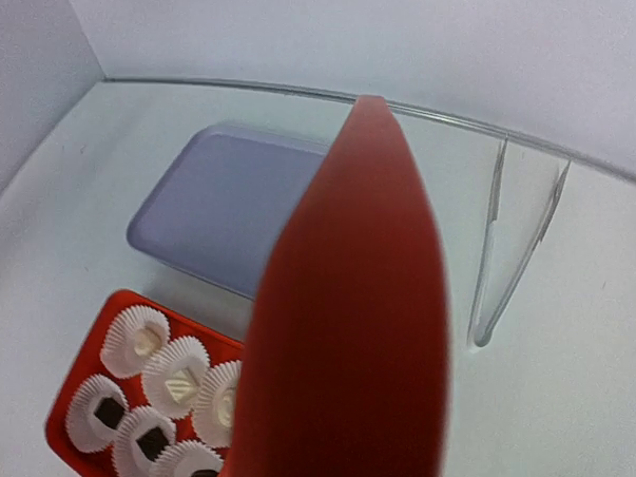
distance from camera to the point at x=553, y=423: 27.0 cm
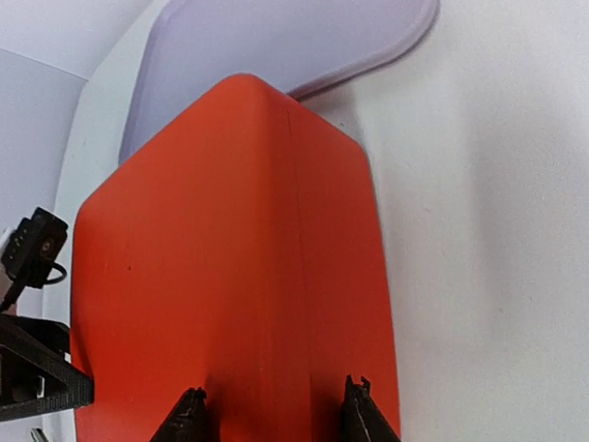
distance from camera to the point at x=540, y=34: 9.6 cm
